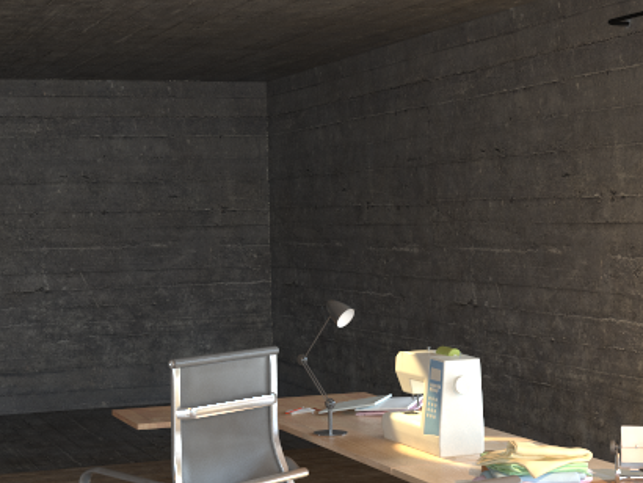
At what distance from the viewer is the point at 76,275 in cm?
1088

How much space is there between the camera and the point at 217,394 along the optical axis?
4016mm

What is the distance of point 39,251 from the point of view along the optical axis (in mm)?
10769

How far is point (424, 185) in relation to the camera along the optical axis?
28.5ft

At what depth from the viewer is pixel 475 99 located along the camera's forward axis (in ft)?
26.3

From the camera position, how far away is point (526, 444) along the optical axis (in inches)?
129

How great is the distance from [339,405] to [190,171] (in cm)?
662

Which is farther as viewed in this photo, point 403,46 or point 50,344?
point 50,344

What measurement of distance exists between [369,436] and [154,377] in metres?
7.10

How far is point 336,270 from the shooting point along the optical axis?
33.1 ft

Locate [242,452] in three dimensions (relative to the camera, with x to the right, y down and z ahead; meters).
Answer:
(-0.23, 0.62, 4.09)

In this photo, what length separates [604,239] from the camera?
681cm

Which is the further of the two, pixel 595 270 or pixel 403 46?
pixel 403 46

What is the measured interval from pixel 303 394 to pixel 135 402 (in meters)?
1.37

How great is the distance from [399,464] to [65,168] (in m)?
7.55

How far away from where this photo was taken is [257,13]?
7518 millimetres

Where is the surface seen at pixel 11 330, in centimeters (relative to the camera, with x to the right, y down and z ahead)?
(-240, 68, 1070)

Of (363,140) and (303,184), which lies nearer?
(363,140)

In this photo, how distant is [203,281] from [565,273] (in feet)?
15.3

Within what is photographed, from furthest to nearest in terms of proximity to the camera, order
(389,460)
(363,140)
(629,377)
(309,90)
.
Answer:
(309,90), (363,140), (629,377), (389,460)

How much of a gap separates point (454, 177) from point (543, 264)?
3.70 feet

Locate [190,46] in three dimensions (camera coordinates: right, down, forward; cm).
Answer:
(-85, -126, 889)

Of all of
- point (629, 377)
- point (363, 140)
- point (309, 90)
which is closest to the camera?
point (629, 377)
